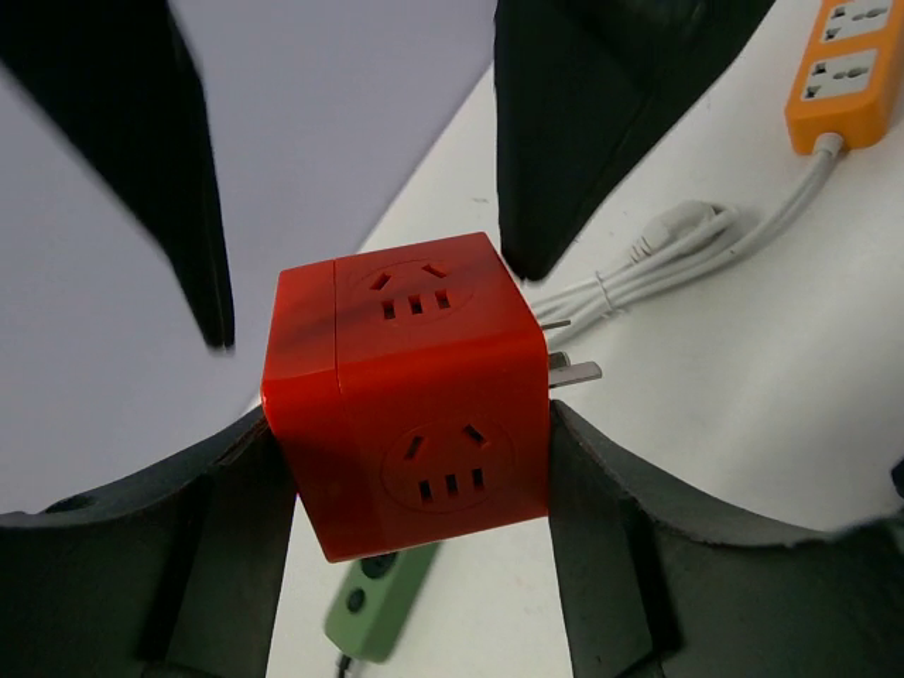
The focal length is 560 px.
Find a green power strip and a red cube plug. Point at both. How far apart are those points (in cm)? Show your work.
Green power strip: pixel (377, 592), depth ≈ 36.9 cm
Red cube plug: pixel (406, 396), depth ≈ 11.1 cm
Gap in the image plane ≈ 16.2 cm
Depth gap = 36.9 - 11.1 = 25.8 cm
Distance = √(gap in the image plane² + depth gap²) = √(16.2² + 25.8²) = 30.5 cm
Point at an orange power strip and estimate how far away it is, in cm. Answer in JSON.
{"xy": [849, 76], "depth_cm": 32.7}
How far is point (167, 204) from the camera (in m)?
0.081
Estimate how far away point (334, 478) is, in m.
0.120
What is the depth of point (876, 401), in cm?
26.5
